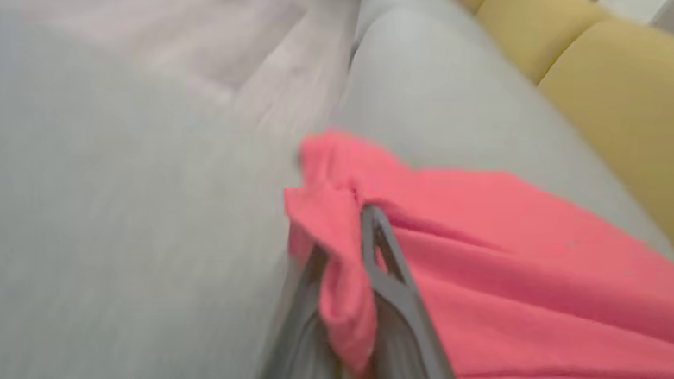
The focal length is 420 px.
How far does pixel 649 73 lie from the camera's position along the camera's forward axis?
992 millimetres

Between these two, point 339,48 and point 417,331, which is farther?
point 339,48

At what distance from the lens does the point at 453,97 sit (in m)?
0.687

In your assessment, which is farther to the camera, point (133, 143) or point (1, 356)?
point (133, 143)

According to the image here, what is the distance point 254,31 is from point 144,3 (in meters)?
0.381

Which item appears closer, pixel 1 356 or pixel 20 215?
pixel 1 356

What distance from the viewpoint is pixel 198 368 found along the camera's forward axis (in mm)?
147

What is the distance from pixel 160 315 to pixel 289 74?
1.293 m

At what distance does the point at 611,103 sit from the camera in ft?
3.498

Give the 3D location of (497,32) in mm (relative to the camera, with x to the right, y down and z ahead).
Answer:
(771, -755, 1996)

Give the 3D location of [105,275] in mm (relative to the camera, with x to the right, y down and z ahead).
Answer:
(-85, 32, 158)

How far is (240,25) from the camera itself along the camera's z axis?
4.935ft

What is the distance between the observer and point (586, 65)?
48.97 inches

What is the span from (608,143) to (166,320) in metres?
1.132

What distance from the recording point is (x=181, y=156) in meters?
0.235

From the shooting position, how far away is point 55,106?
0.727ft

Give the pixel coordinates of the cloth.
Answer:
(533, 272)

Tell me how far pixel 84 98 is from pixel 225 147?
0.081 meters
